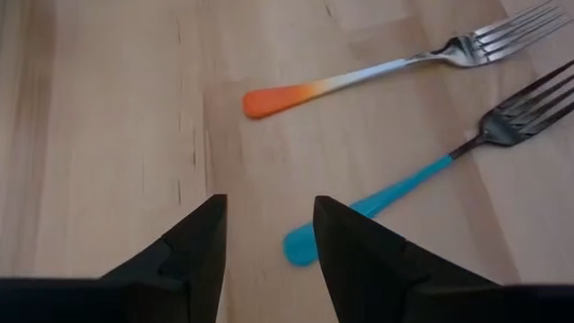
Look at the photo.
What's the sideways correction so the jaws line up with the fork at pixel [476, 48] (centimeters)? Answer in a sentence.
The left-right offset of the fork at pixel [476, 48] with respect to the end effector is 12.0 cm to the right.
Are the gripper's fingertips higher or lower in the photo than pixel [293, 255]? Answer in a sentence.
In the photo, the gripper's fingertips appear higher than pixel [293, 255].
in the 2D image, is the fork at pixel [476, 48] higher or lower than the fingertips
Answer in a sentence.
The fork at pixel [476, 48] is higher in the 2D image.
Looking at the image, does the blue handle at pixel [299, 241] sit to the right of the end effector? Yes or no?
Yes
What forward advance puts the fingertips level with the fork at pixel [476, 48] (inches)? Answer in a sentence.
Along the gripper's pointing direction, the fork at pixel [476, 48] lies ahead of the fingertips by 4.3 in.
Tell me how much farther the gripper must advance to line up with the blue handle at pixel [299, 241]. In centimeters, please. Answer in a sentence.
The forward distance from the fingertips along the tool axis to the blue handle at pixel [299, 241] is 5.9 cm.
